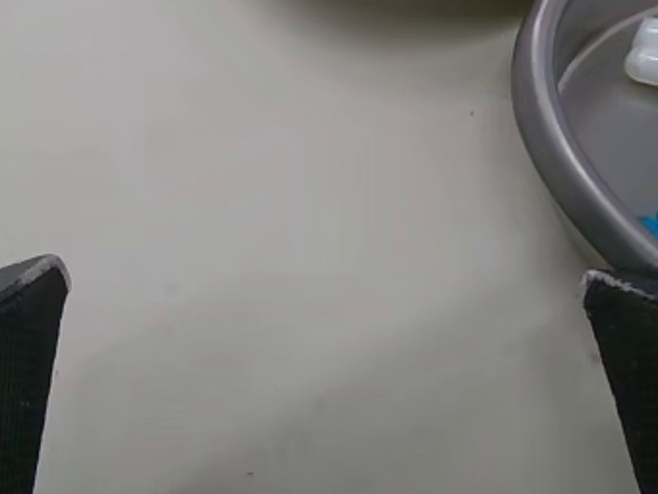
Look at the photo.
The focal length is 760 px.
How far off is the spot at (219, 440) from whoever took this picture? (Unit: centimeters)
approx. 12.5 centimeters

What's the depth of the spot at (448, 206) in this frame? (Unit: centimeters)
approx. 14.3 centimeters

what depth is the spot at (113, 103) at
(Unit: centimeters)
approx. 16.9 centimeters

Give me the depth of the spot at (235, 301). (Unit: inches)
approx. 5.4 inches

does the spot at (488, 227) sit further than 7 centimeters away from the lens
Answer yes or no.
yes

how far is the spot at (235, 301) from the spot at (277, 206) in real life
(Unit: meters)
approx. 0.022 meters

